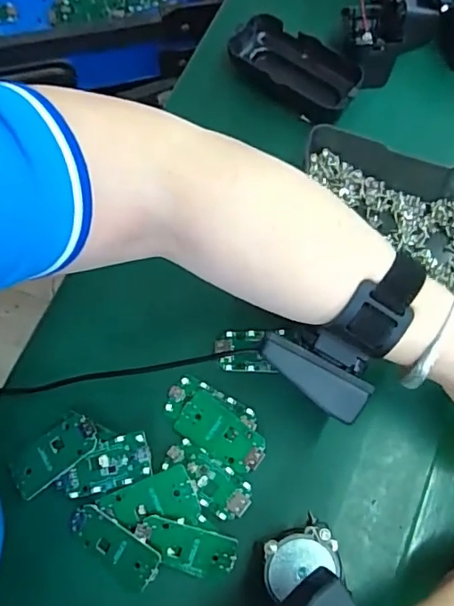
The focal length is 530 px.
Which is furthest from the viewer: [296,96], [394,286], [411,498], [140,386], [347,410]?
[296,96]

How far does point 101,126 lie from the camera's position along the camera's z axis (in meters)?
0.267

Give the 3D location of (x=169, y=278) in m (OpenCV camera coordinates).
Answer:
(-0.036, -0.014, 0.379)

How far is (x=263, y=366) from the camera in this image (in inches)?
14.90

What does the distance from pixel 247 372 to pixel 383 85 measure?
0.922 ft

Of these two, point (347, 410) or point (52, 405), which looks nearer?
point (347, 410)

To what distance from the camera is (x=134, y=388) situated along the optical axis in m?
0.378

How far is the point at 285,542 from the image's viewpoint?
300mm

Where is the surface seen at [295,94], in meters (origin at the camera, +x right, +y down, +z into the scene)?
(0.059, -0.165, 0.457)

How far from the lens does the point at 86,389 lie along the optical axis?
38.2cm

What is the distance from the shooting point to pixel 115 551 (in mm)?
330

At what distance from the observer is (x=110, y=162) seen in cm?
26.3

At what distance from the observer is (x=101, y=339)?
1.279 feet

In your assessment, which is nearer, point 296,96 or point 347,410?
point 347,410

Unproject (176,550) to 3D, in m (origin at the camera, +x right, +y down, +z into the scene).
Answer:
(-0.032, 0.160, 0.332)

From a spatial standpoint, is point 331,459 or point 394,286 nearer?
point 394,286

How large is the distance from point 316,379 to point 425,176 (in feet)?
0.646

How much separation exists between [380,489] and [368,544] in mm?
37

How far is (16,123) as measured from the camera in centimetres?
24.2

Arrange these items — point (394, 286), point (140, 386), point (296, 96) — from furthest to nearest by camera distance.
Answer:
1. point (296, 96)
2. point (140, 386)
3. point (394, 286)

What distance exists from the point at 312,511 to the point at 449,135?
0.337 m

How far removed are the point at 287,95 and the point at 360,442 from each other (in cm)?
28.7

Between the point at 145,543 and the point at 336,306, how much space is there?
18.9cm
